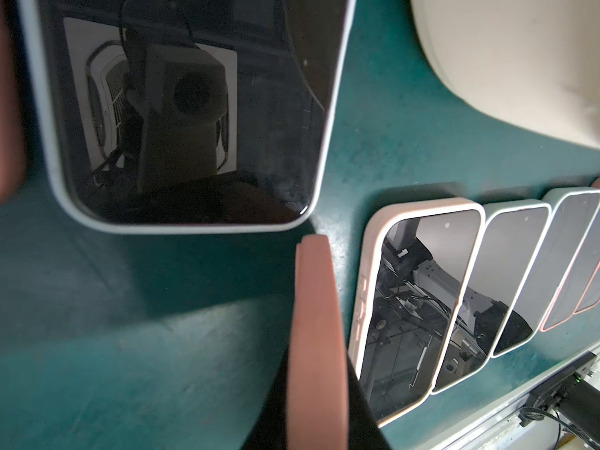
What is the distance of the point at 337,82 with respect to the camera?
83mm

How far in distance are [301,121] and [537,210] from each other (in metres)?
0.175

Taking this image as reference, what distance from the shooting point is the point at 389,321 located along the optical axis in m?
0.142

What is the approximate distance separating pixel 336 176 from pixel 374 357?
0.347ft

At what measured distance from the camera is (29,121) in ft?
0.216

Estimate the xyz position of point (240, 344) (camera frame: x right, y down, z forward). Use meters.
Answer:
(-0.026, 0.050, 0.117)

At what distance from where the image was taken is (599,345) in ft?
1.374

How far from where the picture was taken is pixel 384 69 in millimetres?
93

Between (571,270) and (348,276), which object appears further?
(571,270)

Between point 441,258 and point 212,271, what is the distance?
0.121 meters

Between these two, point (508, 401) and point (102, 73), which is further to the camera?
point (508, 401)

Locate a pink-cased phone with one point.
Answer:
[317, 330]

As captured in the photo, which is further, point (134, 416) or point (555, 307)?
point (555, 307)

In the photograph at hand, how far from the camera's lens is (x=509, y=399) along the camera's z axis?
319 mm

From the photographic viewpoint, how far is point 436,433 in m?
0.260

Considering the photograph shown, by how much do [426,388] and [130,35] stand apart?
0.796ft

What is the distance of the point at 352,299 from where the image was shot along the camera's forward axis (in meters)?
0.135

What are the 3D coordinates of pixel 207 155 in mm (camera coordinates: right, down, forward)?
(-28, -20, 78)
